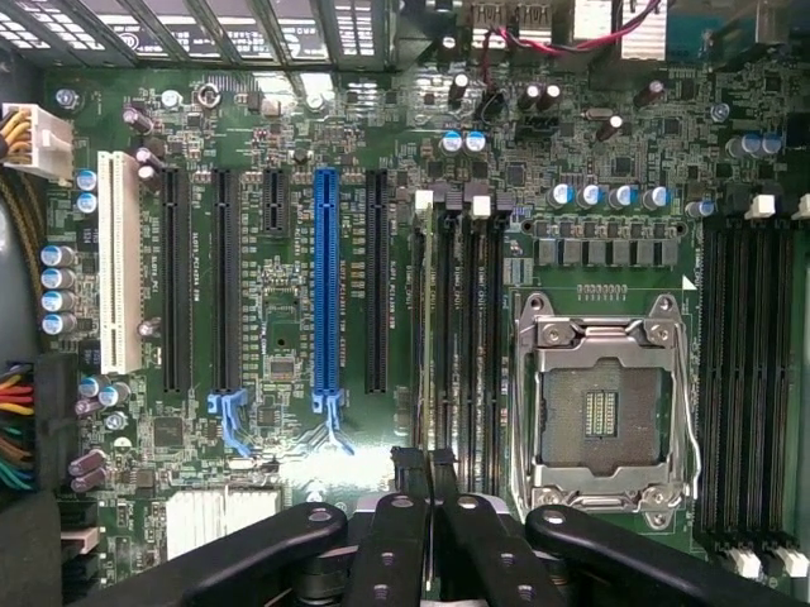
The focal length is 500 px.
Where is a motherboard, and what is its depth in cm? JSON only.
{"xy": [285, 343], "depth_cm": 20.7}
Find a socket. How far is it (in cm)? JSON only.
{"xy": [608, 405], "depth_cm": 21.0}
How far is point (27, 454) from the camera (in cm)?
18.0
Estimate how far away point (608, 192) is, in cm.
20.9
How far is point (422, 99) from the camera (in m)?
0.205
